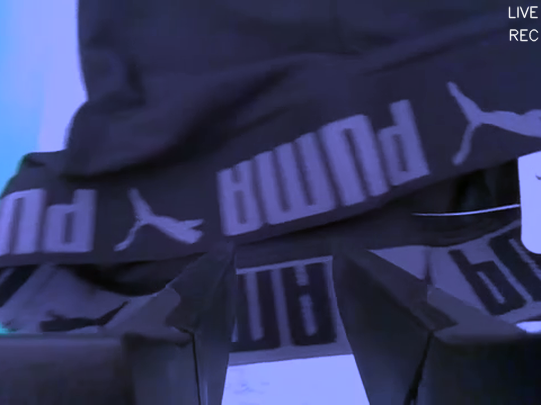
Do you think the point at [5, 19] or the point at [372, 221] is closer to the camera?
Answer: the point at [372, 221]
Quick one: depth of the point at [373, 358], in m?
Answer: 0.083 meters
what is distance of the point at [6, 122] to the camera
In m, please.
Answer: 0.218 meters
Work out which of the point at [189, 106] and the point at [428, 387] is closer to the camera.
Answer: the point at [428, 387]
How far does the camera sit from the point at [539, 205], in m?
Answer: 0.122 meters
